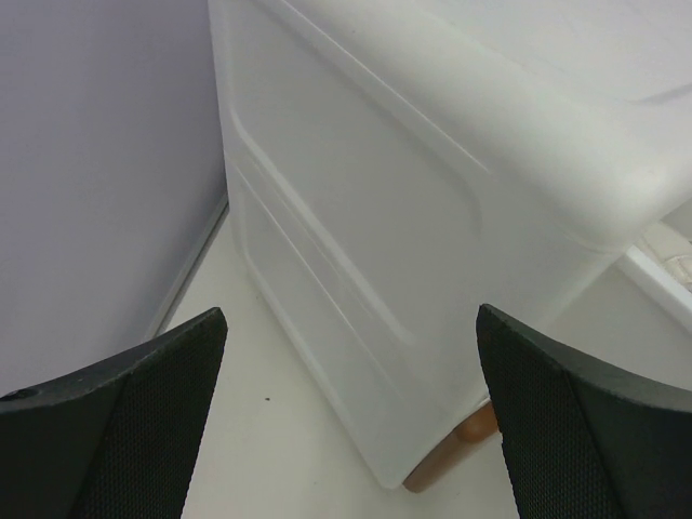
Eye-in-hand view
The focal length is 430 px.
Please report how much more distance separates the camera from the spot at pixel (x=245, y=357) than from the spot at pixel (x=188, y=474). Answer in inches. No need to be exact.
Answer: 18
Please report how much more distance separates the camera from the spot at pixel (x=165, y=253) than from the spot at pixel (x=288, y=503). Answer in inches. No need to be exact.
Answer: 5
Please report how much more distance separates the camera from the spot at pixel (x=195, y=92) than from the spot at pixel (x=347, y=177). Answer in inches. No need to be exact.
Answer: 12
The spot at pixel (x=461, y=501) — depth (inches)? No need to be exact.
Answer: 20
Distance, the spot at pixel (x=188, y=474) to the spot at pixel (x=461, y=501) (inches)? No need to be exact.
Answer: 19
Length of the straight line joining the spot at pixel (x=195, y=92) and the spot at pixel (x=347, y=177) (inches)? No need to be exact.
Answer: 16
